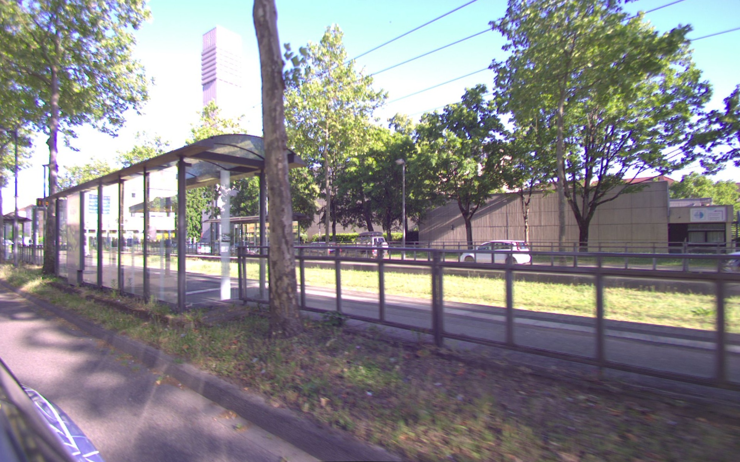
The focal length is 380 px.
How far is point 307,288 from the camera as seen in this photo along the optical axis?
10.8 meters

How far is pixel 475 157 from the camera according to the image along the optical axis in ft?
96.8

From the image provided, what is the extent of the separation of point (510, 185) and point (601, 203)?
6161 mm

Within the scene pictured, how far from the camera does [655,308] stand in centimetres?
716

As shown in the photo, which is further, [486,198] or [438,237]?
[438,237]

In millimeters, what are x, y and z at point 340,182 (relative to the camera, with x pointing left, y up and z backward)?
(2381, 4560, -37969)

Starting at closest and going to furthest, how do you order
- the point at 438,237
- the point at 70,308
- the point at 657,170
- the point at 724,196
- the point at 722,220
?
the point at 70,308 < the point at 657,170 < the point at 722,220 < the point at 438,237 < the point at 724,196

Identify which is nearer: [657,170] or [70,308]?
[70,308]

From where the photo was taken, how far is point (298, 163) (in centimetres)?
648

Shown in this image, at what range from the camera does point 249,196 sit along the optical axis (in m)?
45.3

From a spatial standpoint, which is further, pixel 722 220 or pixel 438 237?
pixel 438 237

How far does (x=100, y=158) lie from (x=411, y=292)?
163 ft

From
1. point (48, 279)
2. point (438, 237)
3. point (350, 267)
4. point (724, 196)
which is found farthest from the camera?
point (724, 196)

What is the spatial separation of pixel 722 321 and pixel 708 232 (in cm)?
3055

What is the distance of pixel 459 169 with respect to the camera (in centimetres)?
2803

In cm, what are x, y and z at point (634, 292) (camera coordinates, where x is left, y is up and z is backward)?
(-666, -151, -947)

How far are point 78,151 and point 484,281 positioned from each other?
83.6ft

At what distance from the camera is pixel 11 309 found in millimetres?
8608

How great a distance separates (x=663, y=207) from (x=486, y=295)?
30.0m

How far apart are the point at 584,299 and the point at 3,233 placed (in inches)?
1091

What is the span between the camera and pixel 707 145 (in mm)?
24629

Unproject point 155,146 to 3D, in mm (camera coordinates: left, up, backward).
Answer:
(21290, 8235, -39187)

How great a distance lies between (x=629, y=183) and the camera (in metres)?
27.5
